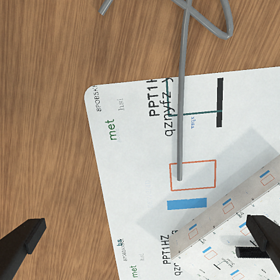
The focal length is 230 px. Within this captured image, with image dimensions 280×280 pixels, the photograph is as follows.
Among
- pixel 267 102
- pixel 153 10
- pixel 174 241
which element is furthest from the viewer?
pixel 174 241

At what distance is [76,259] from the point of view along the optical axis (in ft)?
1.072

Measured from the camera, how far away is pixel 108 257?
32.4 centimetres

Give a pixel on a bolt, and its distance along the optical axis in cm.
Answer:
[250, 252], 25.3 cm

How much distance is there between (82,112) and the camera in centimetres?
24.7

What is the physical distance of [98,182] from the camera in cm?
27.9

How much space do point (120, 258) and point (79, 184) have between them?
0.129m

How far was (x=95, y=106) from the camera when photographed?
0.243m

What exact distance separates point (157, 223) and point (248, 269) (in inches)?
4.80

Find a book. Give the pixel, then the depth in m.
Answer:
(228, 229), 0.258 m

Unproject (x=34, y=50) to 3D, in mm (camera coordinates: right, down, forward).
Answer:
(-101, -87, 224)

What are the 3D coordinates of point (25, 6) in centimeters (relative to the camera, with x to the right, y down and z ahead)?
(-10.3, -12.1, 21.0)

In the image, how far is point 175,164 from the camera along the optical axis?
26.7 centimetres

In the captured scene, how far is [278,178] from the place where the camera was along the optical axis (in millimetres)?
238

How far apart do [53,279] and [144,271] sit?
0.443 ft

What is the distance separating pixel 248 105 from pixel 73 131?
18.8 cm

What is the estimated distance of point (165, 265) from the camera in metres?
0.328

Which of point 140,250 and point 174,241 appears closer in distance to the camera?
point 174,241
